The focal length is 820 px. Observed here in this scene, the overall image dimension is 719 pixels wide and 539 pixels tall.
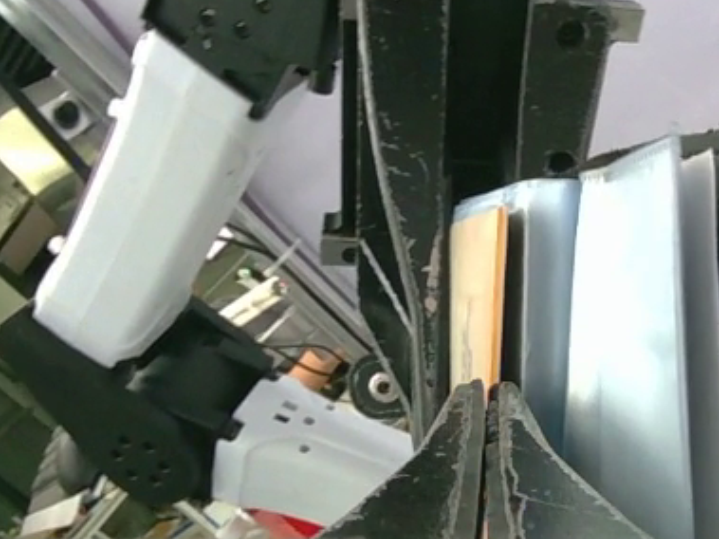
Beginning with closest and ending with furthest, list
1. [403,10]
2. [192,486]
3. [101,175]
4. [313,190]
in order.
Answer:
1. [403,10]
2. [101,175]
3. [192,486]
4. [313,190]

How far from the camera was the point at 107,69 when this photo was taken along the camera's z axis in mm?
765

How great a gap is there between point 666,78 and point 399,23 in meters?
0.451

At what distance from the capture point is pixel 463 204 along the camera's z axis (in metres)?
0.196

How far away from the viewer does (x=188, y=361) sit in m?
0.462

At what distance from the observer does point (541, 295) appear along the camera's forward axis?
5.64 inches

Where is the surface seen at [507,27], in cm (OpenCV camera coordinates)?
(3.8, -6.1, 20.4)

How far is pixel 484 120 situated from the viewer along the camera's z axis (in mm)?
210

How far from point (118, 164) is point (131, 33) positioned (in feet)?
1.394

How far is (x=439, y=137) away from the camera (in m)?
0.204

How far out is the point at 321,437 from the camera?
446mm

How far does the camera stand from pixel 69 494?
2.104 ft

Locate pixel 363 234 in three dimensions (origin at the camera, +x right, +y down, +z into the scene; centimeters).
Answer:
(0.2, -1.0, 24.1)

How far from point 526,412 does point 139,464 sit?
0.364 meters

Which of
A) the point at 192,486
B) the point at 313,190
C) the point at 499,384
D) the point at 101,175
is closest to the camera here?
the point at 499,384

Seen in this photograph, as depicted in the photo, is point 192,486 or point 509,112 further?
point 192,486

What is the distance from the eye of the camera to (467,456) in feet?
0.340

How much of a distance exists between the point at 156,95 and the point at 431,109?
178 millimetres

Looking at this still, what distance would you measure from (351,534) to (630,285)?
6.8cm

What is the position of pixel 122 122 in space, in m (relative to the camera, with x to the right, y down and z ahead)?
(-0.097, -0.061, 0.366)

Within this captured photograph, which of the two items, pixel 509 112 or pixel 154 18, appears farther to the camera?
pixel 154 18

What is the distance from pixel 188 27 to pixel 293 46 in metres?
0.045

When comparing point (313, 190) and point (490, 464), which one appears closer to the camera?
point (490, 464)
